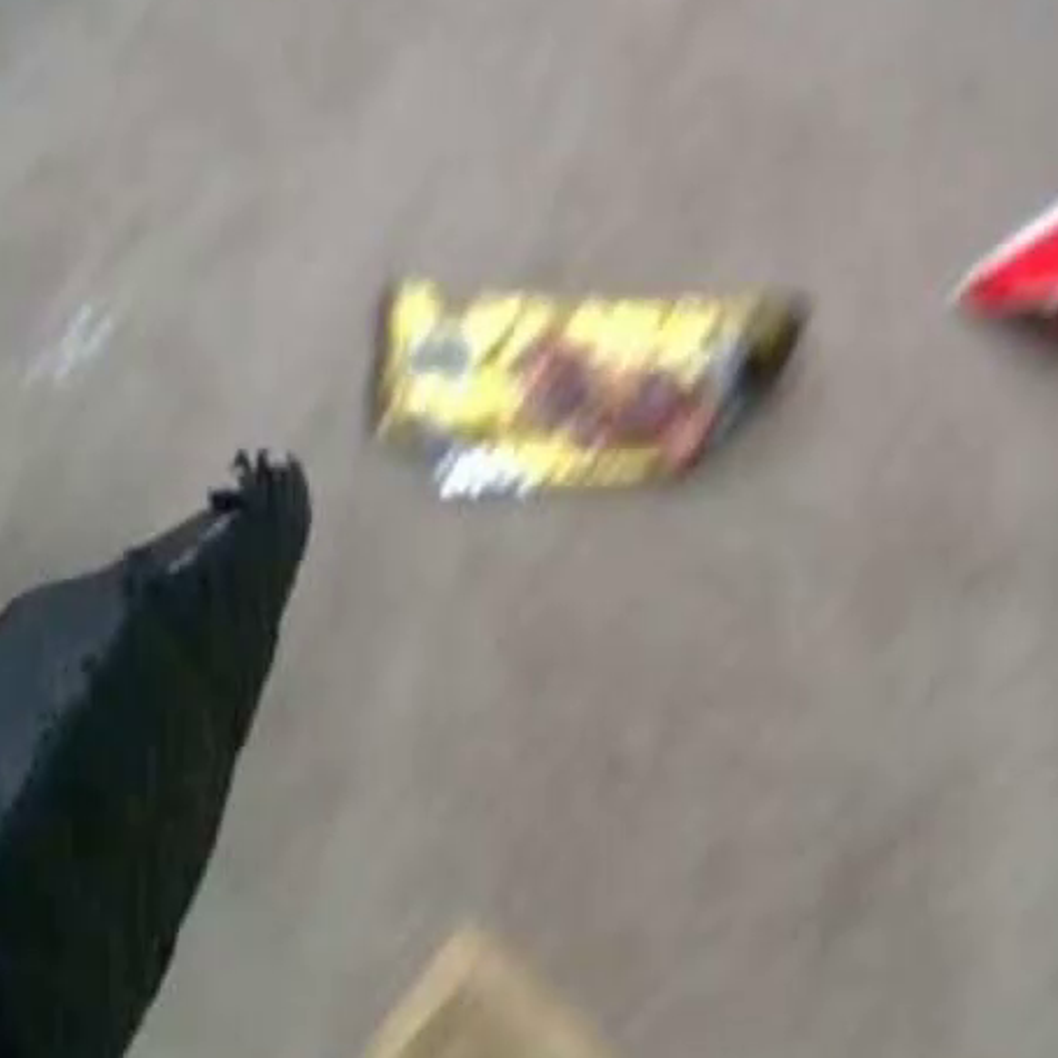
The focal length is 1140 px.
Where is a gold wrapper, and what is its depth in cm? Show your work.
Location: (522, 391)
Endpoints: (373, 386), (756, 401)
Size in the image = sqrt((756 - 373)**2 + (401 - 386)**2) = 383 px
Real size ~ 17.6 cm
Depth = focal length * real size / size in the image = 1140 * 17.6 / 383 = 52.4 cm
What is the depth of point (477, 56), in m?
0.709
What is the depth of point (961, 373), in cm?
54.0
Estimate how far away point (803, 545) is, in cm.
48.4
